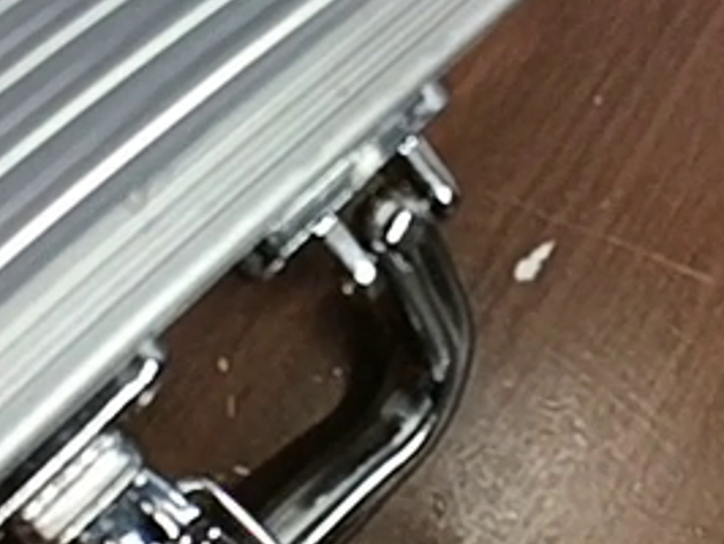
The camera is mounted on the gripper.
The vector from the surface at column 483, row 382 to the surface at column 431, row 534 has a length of 1.0 inches.
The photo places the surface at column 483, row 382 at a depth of 5.5 inches.
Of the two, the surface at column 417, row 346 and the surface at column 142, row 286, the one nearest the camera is the surface at column 142, row 286.
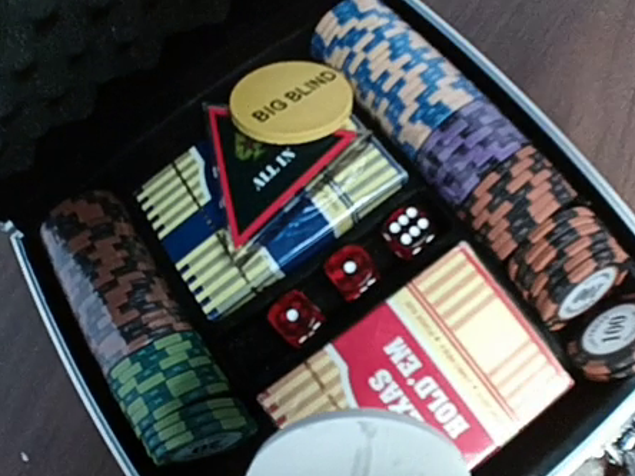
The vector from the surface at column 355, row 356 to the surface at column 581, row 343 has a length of 3.3 inches.
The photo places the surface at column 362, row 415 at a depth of 3.2 inches.
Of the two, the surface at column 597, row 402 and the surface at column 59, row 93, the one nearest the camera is the surface at column 597, row 402.
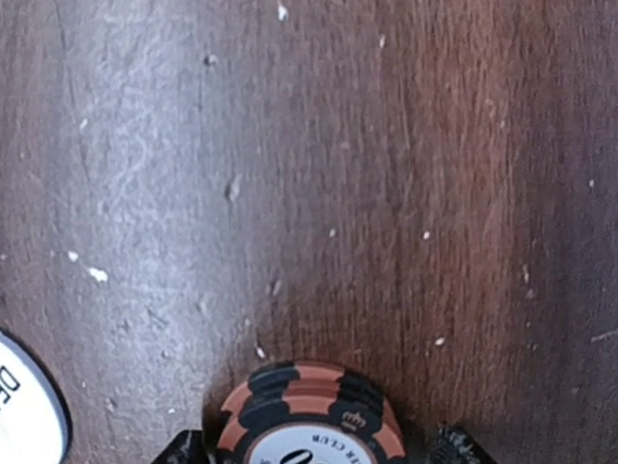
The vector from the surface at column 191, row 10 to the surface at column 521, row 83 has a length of 2.6 inches.
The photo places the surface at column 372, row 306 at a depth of 3.5 inches.
